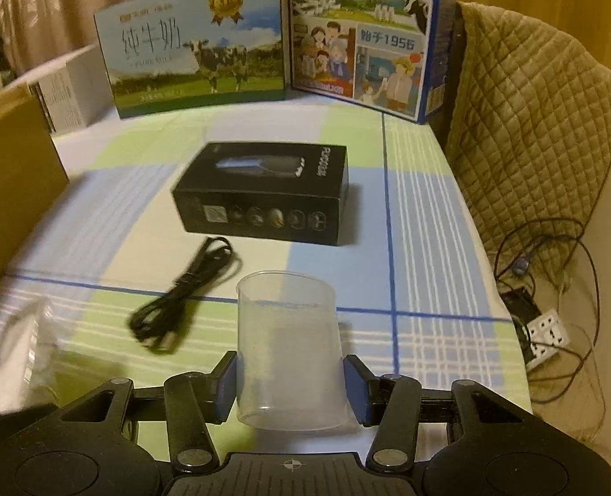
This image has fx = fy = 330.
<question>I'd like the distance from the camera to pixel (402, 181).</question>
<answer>The z-distance from the camera to pixel (402, 181) is 315 millimetres.</answer>
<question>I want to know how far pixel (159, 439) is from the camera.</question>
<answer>Pixel (159, 439) appears at a camera distance of 140 millimetres.</answer>
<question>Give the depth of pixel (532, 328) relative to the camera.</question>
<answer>Looking through the camera, pixel (532, 328) is about 471 millimetres away.</answer>
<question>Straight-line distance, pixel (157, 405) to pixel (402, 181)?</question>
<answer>Straight-line distance, pixel (157, 405) to pixel (402, 181): 293 millimetres.</answer>
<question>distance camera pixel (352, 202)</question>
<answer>The distance between the lens and pixel (352, 202) is 289 millimetres.</answer>
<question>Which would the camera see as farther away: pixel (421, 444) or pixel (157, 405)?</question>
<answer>Between pixel (421, 444) and pixel (157, 405), the object deeper in the scene is pixel (421, 444).</answer>
